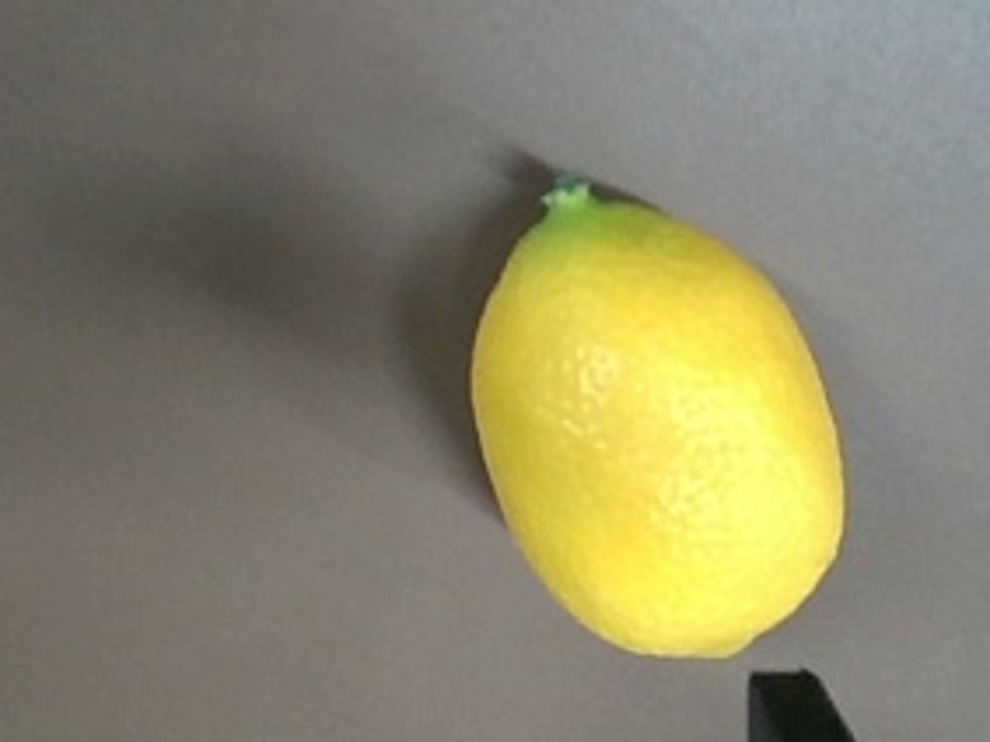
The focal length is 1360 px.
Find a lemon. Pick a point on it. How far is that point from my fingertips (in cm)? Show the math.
Where the fingertips would meet: pixel (353, 694), depth ≈ 16.4 cm
Lemon: pixel (662, 432), depth ≈ 22.7 cm
Forward = object depth − fingertip depth = 22.7 − 16.4 = 6.3 cm
Right of the fingertips ≈ 4.8 cm
Down from the fingertips ≈ -2.1 cm
Total distance = √(forward² + right² + down²) = √(6.3² + 4.8² + (-2.1)²) = 8.2 cm
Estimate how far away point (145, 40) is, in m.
0.270
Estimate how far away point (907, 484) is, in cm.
28.0
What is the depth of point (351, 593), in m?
0.292
